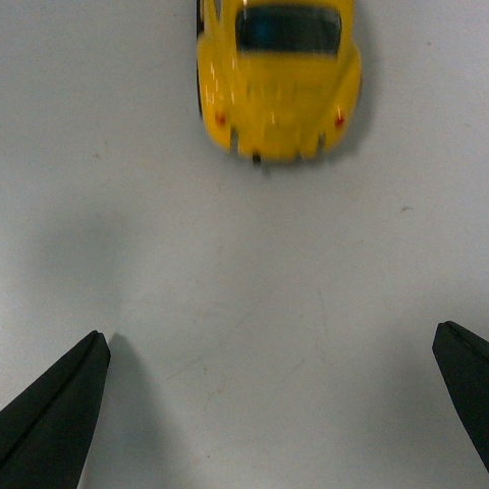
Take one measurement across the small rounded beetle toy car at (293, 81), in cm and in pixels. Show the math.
Real size ≈ 4.6 cm
Endpoints: (197, 81), (360, 81)
Size in the image = 360 − 197 = 163 px
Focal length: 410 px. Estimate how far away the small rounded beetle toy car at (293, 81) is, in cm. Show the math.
Distance from the camera = focal length × real size ÷ size in the image = 410 × 4.6 ÷ 163 = 11.6 cm
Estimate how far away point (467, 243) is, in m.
0.121
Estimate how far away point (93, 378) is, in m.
0.090
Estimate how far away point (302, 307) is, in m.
0.110
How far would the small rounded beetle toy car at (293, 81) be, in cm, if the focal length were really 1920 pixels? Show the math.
Distance from the camera = focal length × real size ÷ size in the image = 1920 × 4.6 ÷ 163 = 54.2 cm
